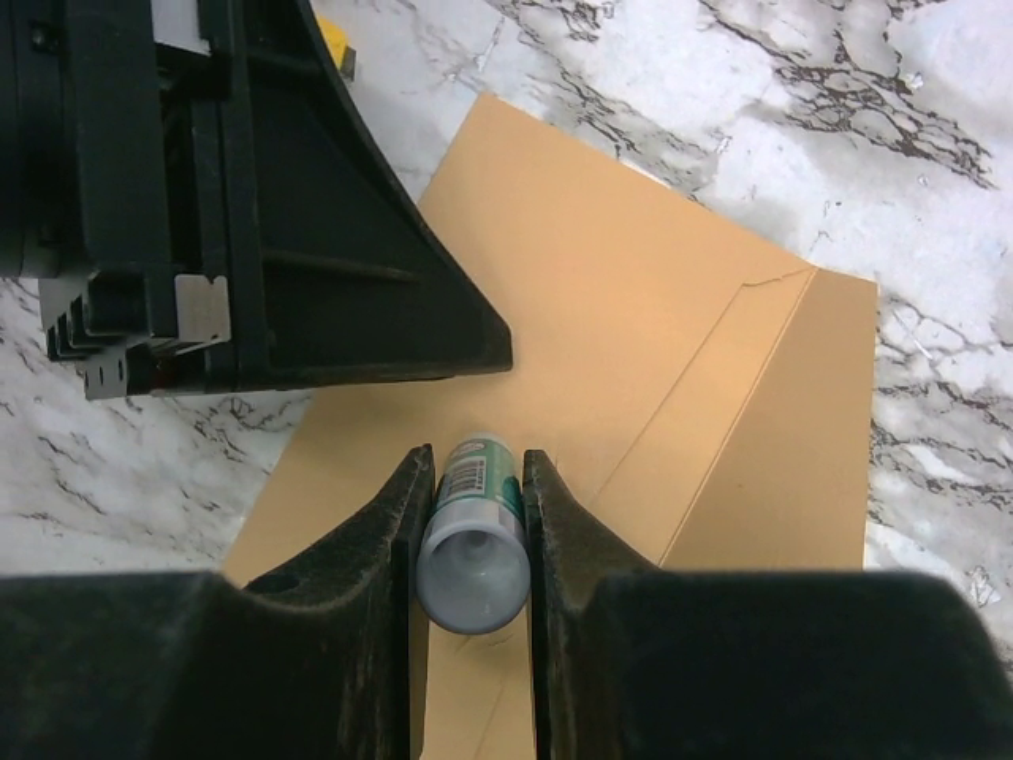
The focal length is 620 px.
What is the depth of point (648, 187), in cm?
18.0
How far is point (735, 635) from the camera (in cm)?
3.1
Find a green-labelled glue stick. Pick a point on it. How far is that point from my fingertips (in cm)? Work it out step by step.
Where the fingertips would meet: at (487, 466), depth ≈ 14.9 cm
Green-labelled glue stick: at (472, 547), depth ≈ 10.8 cm
Forward = object depth - fingertip depth = 10.8 - 14.9 = -4.1 cm
Right of the fingertips ≈ -0.1 cm
Down from the fingertips ≈ 0.9 cm
Total distance = sqrt(forward^2 + right^2 + down^2) = sqrt((-4.1)^2 + (-0.1)^2 + 0.9^2) = 4.2 cm
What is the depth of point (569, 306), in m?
0.179
